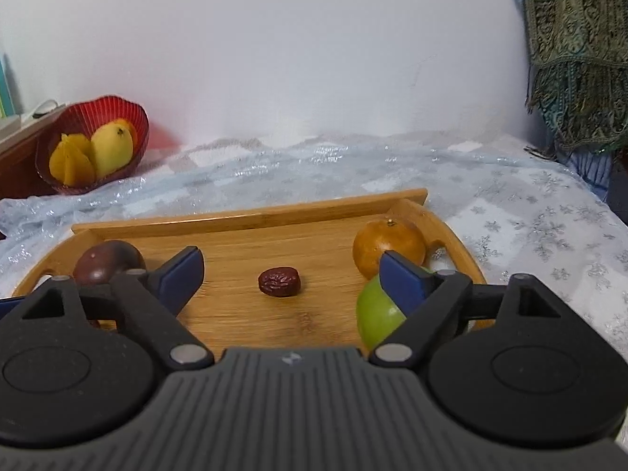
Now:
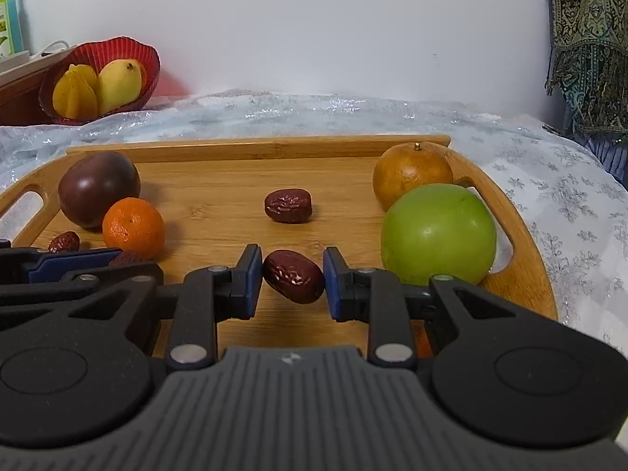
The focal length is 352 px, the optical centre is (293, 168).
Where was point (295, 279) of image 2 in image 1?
hidden
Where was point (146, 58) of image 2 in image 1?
[134, 117]
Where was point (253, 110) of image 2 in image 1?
[241, 167]
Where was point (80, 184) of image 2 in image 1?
[94, 275]
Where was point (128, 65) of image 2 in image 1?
[118, 130]
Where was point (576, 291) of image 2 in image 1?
hidden
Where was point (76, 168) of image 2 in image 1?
[88, 259]
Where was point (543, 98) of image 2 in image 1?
[525, 115]
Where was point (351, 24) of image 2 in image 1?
[330, 65]
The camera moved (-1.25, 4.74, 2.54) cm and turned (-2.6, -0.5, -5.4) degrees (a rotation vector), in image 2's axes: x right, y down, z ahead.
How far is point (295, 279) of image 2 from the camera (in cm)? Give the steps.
Same point in image 1: hidden, so can't triangulate
Estimated depth ≈ 12.5 cm
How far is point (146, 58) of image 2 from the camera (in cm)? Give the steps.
Same point in image 1: (134, 117)
Lens distortion: too large to triangulate
Estimated depth ≈ 54.6 cm
